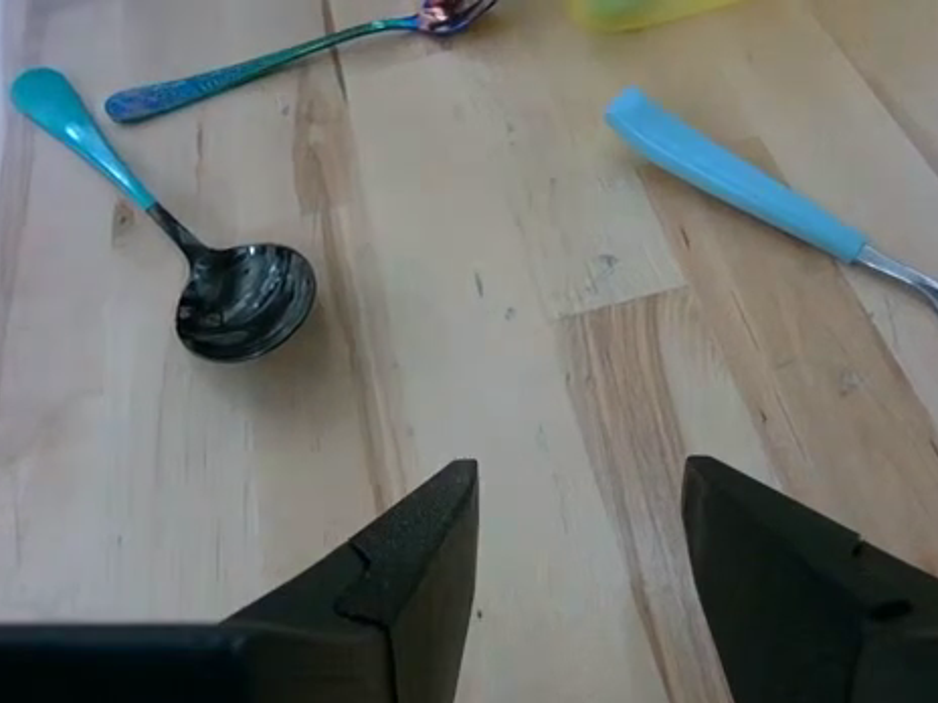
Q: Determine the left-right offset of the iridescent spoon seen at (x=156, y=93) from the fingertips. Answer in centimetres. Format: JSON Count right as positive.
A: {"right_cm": -15.1}
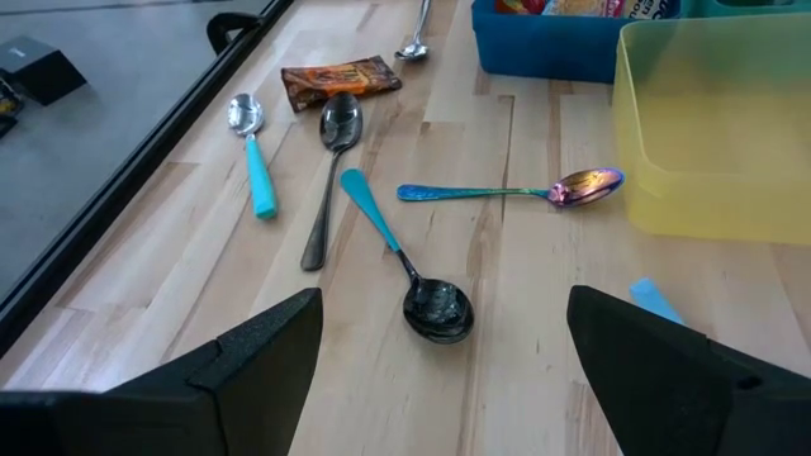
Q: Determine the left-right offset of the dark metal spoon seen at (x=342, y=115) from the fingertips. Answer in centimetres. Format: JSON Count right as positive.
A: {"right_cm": -7.6}
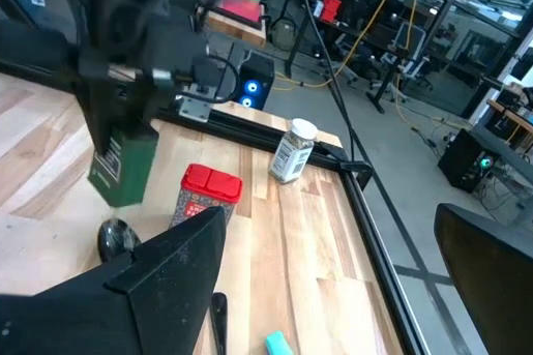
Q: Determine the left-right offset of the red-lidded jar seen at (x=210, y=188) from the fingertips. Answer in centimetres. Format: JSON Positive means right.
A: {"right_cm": -11.5}
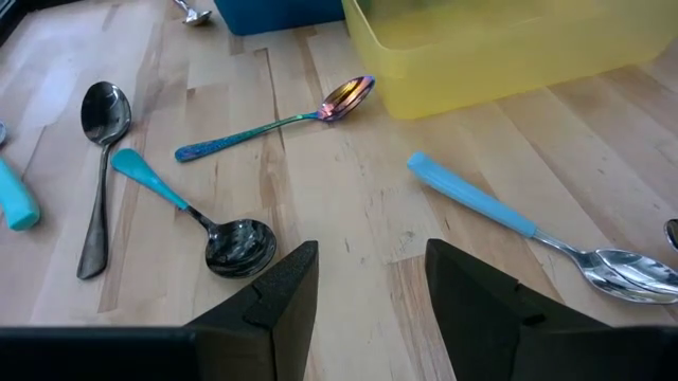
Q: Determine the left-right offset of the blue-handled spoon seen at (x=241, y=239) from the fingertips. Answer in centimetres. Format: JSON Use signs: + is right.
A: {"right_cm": -7.3}
